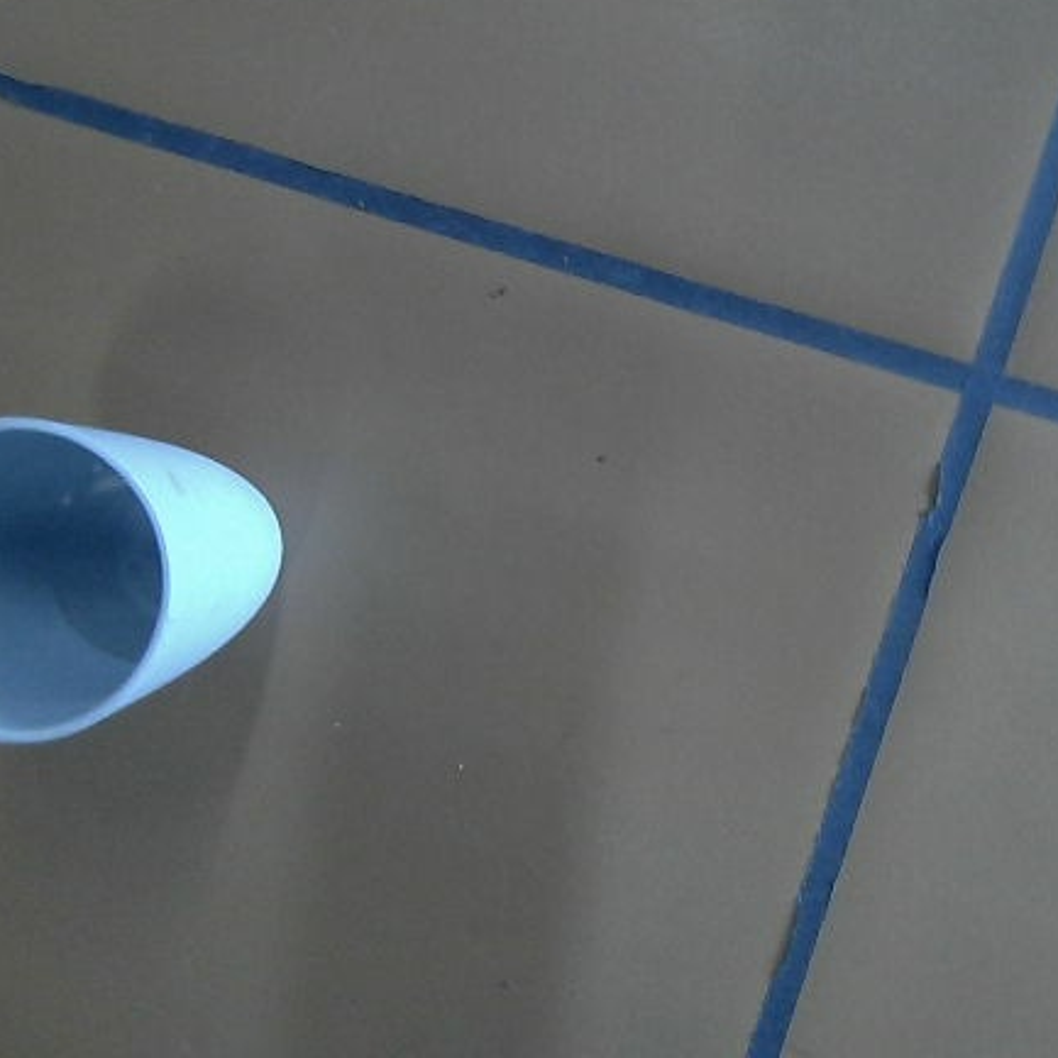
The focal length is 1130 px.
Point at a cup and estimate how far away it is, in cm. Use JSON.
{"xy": [57, 568], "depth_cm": 34.1}
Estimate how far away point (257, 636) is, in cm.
37.5
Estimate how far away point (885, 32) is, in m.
0.364
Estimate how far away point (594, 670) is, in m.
0.369
